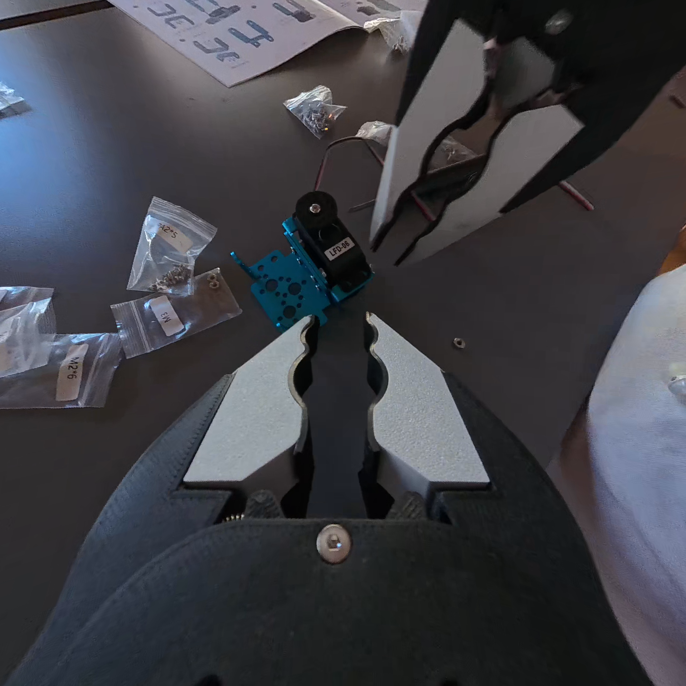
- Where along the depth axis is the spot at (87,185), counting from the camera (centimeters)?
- 20.6 centimeters
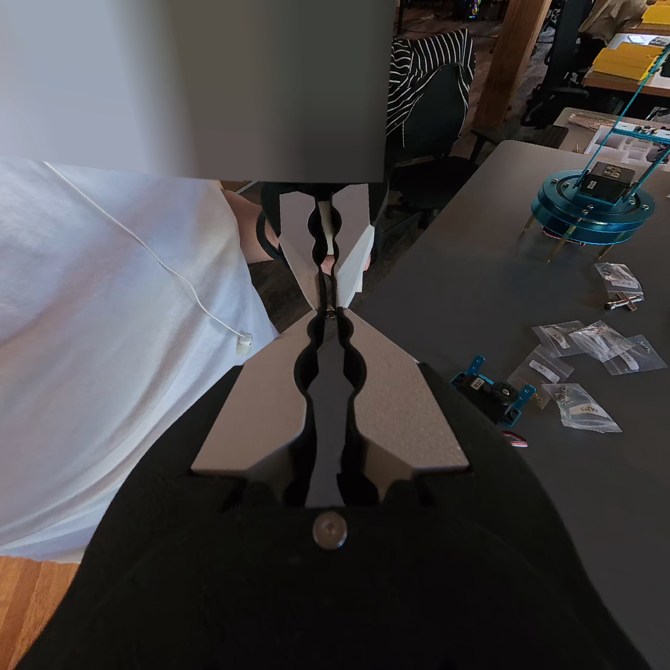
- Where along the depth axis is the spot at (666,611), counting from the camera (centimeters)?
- 19.3 centimeters
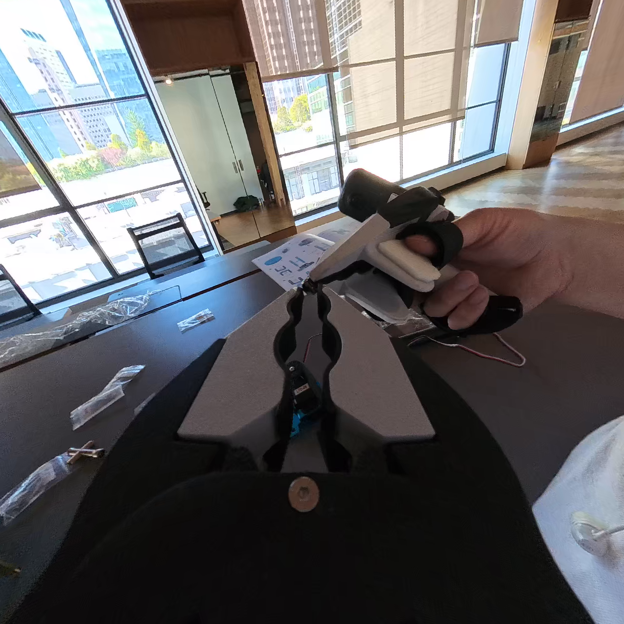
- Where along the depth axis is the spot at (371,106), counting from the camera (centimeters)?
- 372.8 centimeters
